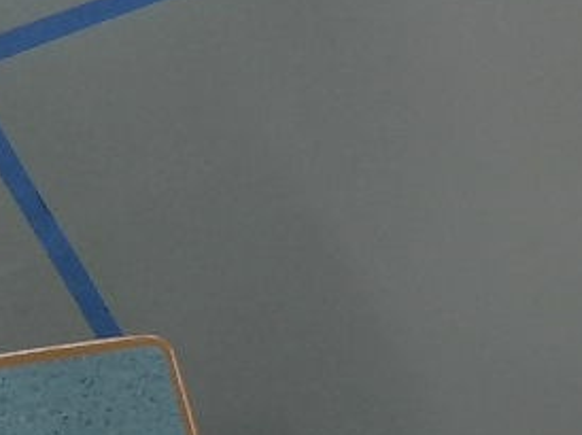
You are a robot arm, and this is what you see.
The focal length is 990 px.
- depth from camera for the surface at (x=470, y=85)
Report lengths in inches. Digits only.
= 19.8
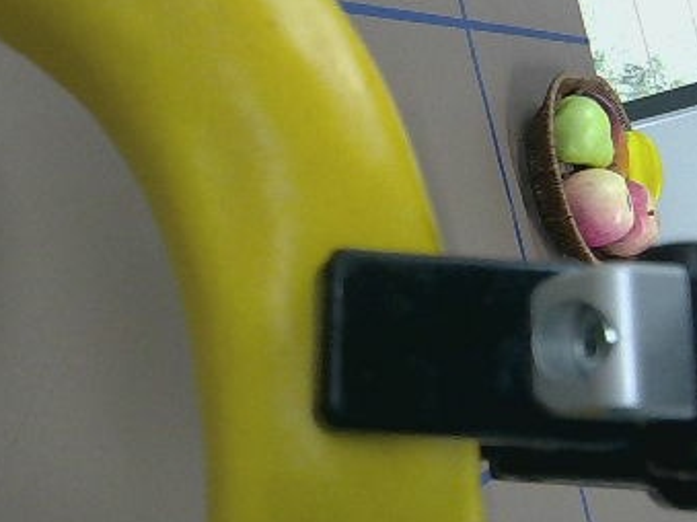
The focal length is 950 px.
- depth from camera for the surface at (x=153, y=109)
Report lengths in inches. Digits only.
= 5.0
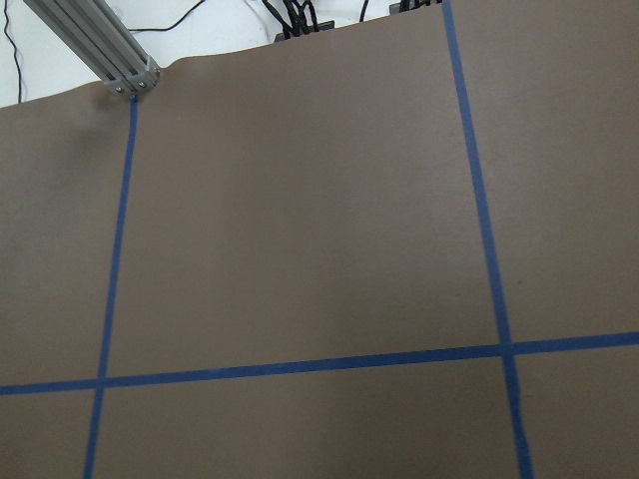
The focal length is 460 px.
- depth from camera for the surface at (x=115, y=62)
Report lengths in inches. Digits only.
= 22.2
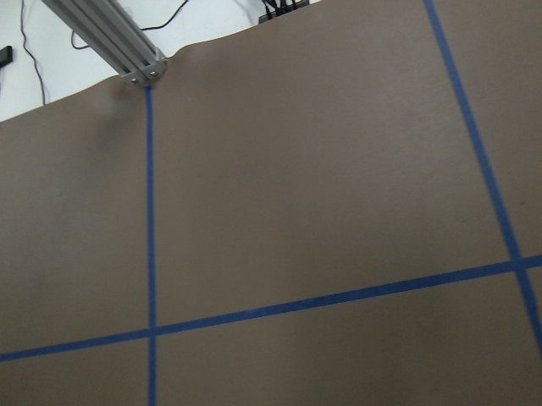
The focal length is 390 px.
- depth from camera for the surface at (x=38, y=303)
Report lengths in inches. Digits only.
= 18.1
